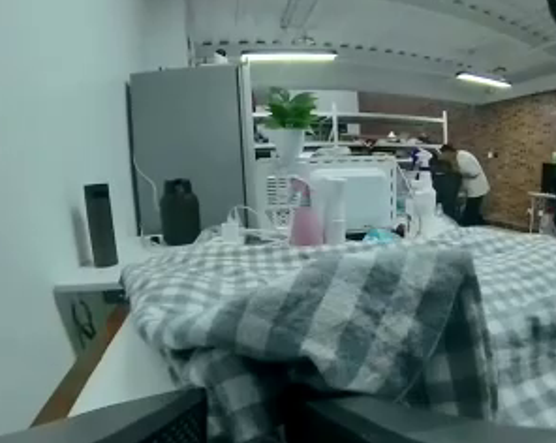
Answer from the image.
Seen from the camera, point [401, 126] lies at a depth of 4.372 m.
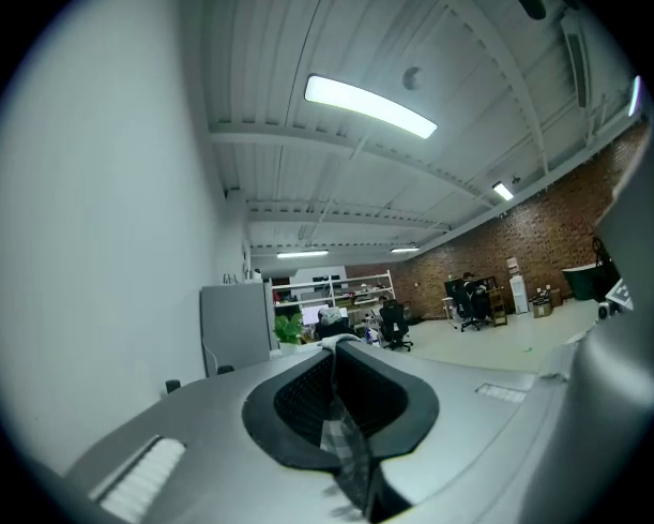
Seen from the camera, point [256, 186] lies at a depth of 1.993 m.
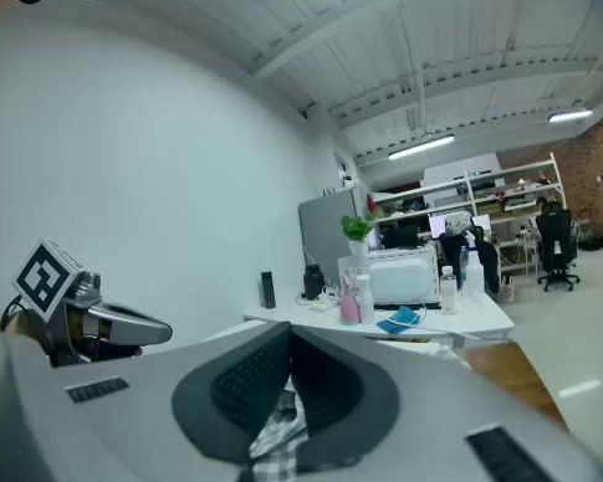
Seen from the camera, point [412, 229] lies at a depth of 3.103 m.
